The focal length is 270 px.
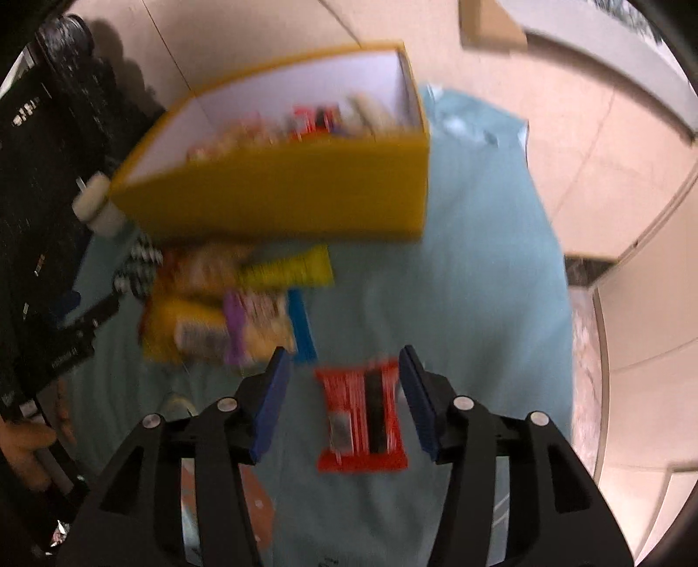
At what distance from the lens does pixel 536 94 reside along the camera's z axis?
10.86 inches

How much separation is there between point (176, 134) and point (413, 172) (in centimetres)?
34.9

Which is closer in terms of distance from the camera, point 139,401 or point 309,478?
point 309,478

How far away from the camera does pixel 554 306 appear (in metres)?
0.184

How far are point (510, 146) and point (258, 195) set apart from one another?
319 millimetres

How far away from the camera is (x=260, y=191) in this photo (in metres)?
0.187

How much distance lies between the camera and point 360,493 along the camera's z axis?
0.158 m

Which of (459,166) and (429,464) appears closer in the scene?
(429,464)

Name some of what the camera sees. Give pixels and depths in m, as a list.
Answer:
- yellow box [279, 196]: 0.191 m
- small red pack [359, 418]: 0.173 m

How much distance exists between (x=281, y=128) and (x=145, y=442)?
0.397 meters

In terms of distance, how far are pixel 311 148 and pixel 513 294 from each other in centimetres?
19.5

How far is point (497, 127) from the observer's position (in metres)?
0.272

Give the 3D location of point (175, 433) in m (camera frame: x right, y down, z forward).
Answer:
(-0.054, 0.047, 0.063)

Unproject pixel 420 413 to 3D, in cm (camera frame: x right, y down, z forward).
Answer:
(2.6, 4.5, 8.4)

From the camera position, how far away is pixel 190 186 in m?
0.181

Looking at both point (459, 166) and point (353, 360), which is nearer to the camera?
point (353, 360)

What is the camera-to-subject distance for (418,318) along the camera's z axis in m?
0.209

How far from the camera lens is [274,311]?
21.4 centimetres
